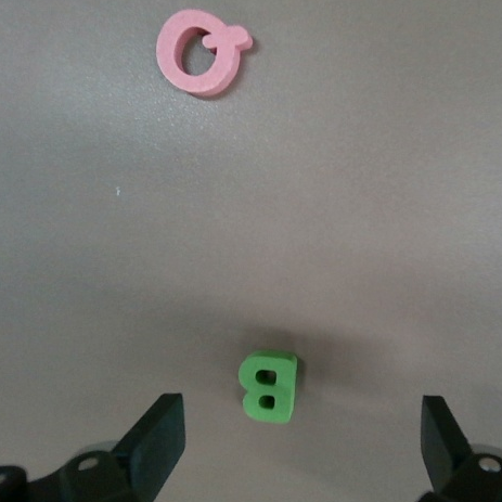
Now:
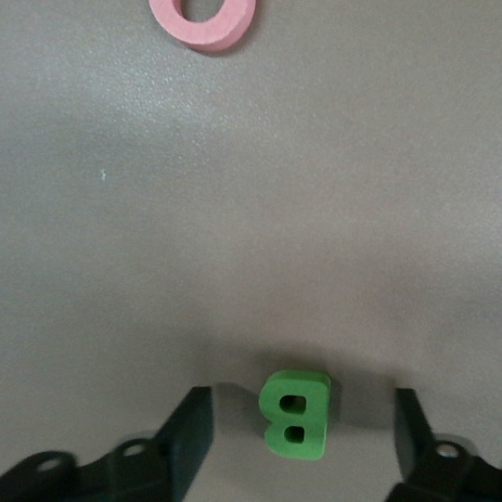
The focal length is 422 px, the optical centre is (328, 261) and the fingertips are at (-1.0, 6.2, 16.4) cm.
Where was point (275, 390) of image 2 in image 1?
[252, 366]
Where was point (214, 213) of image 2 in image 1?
[205, 223]
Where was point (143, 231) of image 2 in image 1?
[148, 236]
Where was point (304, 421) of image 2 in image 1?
[274, 391]
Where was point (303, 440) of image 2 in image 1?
[273, 407]
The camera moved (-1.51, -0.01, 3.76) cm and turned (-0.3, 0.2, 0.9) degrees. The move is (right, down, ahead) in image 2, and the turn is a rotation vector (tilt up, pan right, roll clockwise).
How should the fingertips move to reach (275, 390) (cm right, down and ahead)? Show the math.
In image 1: (252, 366)
Lens distortion: small
With the camera's turn undone = (252, 366) rotated by (0.3, -0.2, -0.9) degrees = (252, 365)
Disparity in y = 365 - 390 = -25 px
Pixels from centre = 365 - 261 = 104 px
Depth = (focal length × move down - pixels from centre × move ahead) / disparity = (422 × (-0.01) - 104 × 3.76) / (-25) = (-4.22 - 391.04) / (-25) = -395.26 / (-25) = 15.8 cm
Right of the camera = (x - centre x) × depth / focal length = (275 - 328) × 15.8 / 422 = -2.0 cm
Down from the camera = (y - centre y) × depth / focal length = (390 - 261) × 15.8 / 422 = 4.8 cm
From the fingertips = (right, down, depth) - fingertips = (-2.0, 4.8, 15.8) - (-1.0, 6.2, 16.4) = (-1.0, -1.4, -0.6) cm
Is that point where the fingertips would close? maybe
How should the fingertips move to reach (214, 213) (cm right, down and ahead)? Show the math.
In image 1: (205, 223)
Lens distortion: small
With the camera's turn undone = (205, 223) rotated by (0.3, -0.2, -0.9) degrees = (203, 223)
Disparity in x = 203 - 214 = -11 px
Pixels from centre = 203 - 328 = -125 px
Depth = (focal length × move right - pixels from centre × move ahead) / disparity = (422 × (-1.51) - (-125) × 3.76) / (-11) = (-637.22 - (-470)) / (-11) = -167.22 / (-11) = 15.2 cm
Right of the camera = (x - centre x) × depth / focal length = (214 - 328) × 15.2 / 422 = -4.1 cm
Down from the camera = (y - centre y) × depth / focal length = (213 - 261) × 15.2 / 422 = -1.7 cm
From the fingertips = (right, down, depth) - fingertips = (-4.1, -1.7, 15.2) - (-1.0, 6.2, 16.4) = (-3.1, -7.9, -1.2) cm
Is that point where the fingertips would close? no
